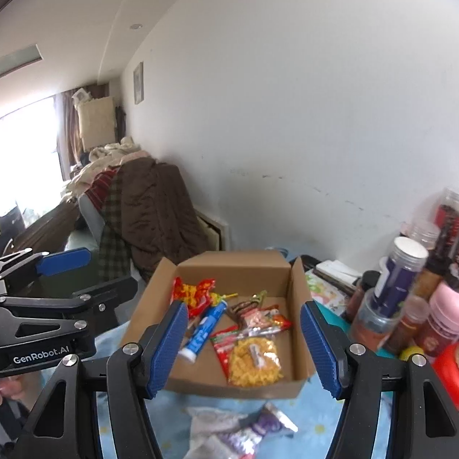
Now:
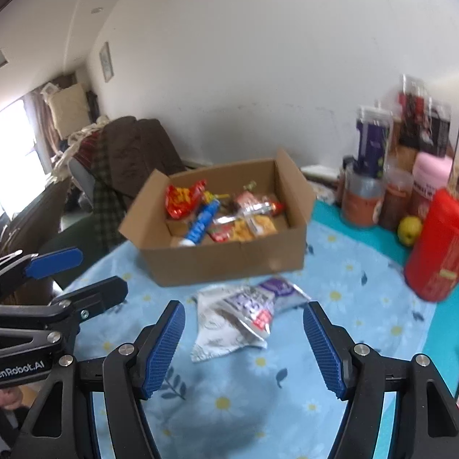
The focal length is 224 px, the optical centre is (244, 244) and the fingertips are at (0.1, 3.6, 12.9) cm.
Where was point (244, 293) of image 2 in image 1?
[235, 433]
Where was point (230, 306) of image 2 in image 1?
[220, 441]
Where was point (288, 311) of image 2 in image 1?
[274, 438]
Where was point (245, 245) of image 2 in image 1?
[243, 389]
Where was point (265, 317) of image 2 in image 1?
[250, 457]
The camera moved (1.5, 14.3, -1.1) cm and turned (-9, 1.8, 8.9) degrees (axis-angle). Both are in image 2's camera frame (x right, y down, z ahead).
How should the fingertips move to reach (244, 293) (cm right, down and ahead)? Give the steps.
In image 1: (235, 433)
Lens distortion: too large to triangulate
Depth by eye ≈ 25.1 cm
Right of the camera = (x - centre x) * depth / focal length = (244 - 244) * 25.1 / 224 = 0.0 cm
Down from the camera = (y - centre y) * depth / focal length = (293 - 244) * 25.1 / 224 = 5.5 cm
From the fingertips = (right, down, depth) - fingertips = (0.0, 5.5, 25.1) - (0.1, 3.6, 12.9) = (-0.1, 1.9, 12.2) cm
Between the fingers? no
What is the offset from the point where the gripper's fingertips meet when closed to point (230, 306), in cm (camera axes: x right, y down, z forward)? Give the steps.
In image 1: (220, 441)
Lens distortion: too large to triangulate
Depth by eye ≈ 23.9 cm
Right of the camera = (x - centre x) * depth / focal length = (230 - 244) * 23.9 / 224 = -1.5 cm
Down from the camera = (y - centre y) * depth / focal length = (306 - 244) * 23.9 / 224 = 6.6 cm
From the fingertips = (right, down, depth) - fingertips = (-1.5, 6.6, 23.9) - (0.1, 3.6, 12.9) = (-1.6, 3.0, 11.0) cm
Between the fingers? no
